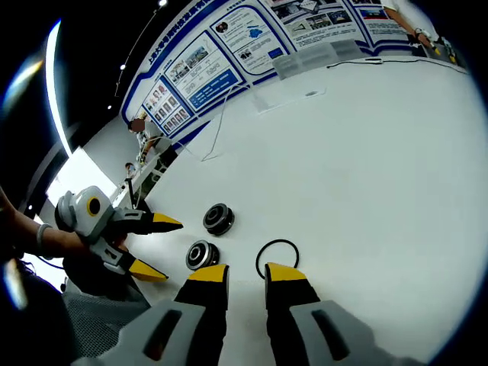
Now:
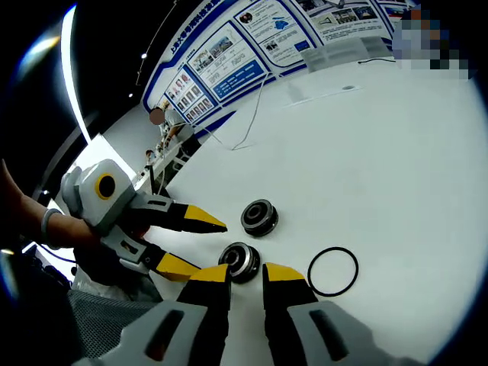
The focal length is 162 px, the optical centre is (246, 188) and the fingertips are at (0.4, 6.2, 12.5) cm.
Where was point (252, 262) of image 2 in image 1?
[212, 257]
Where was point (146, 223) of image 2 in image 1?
[125, 232]
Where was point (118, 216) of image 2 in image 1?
[104, 227]
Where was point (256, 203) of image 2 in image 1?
[215, 207]
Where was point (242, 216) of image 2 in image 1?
[204, 219]
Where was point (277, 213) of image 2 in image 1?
[234, 213]
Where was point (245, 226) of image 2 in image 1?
[206, 226]
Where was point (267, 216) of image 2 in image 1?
[223, 217]
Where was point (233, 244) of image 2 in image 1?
[197, 242]
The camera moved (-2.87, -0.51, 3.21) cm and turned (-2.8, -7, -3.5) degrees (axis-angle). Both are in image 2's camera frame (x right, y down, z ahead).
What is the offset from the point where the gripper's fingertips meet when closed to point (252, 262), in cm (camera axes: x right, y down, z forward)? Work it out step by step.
Same point in image 1: (212, 257)
Lens distortion: too large to triangulate
Estimated depth ~ 14.6 cm
Right of the camera ~ 0.6 cm
Down from the camera ~ 7.2 cm
From the fingertips = (right, down, depth) - fingertips = (0.6, 7.2, 14.6) - (0.4, 6.2, 12.5) = (0.2, 1.0, 2.1) cm
Between the fingers? no
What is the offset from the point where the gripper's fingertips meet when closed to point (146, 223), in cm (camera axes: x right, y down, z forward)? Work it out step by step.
Same point in image 1: (125, 232)
Lens distortion: too large to triangulate
Estimated depth ~ 17.1 cm
Right of the camera ~ -12.5 cm
Down from the camera ~ 4.4 cm
From the fingertips = (right, down, depth) - fingertips = (-12.5, 4.4, 17.1) - (0.4, 6.2, 12.5) = (-12.9, -1.8, 4.6) cm
Between the fingers? no
